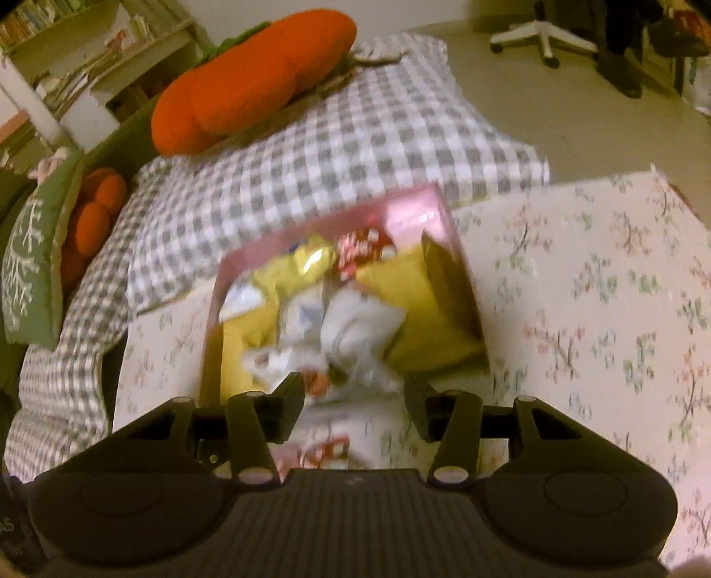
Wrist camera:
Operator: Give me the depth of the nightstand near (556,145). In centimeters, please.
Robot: No nightstand in this image
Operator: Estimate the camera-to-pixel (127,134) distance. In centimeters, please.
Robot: 57.0 centimetres
